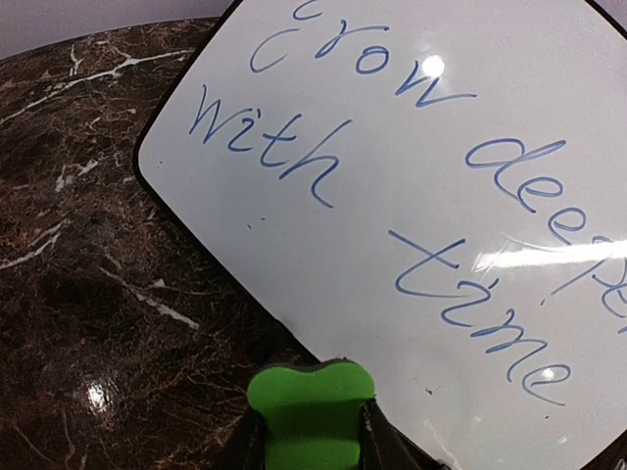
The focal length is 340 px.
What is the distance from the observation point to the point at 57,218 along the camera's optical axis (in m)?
0.213

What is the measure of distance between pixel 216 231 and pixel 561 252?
8.19 inches

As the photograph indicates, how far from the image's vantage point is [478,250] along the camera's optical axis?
16.3 centimetres

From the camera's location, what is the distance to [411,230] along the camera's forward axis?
0.174m

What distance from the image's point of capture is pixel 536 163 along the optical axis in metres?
0.147

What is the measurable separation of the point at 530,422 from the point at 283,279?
7.40 inches

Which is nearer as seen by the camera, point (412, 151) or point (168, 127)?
point (412, 151)

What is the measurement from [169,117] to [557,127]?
0.245 meters

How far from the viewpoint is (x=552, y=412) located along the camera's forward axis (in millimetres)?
154

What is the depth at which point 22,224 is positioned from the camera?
0.201m

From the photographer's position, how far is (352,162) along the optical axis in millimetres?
180

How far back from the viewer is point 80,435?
0.512 ft

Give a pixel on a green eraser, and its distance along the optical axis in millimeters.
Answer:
(312, 392), 84 millimeters

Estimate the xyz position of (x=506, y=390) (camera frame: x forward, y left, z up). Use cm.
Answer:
(16.3, -12.2, -9.3)

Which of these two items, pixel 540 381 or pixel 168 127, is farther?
pixel 168 127

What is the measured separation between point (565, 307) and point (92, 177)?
34.6 cm

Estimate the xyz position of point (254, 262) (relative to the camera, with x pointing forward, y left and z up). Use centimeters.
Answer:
(20.5, 3.1, -1.6)

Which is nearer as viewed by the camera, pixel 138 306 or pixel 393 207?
pixel 393 207
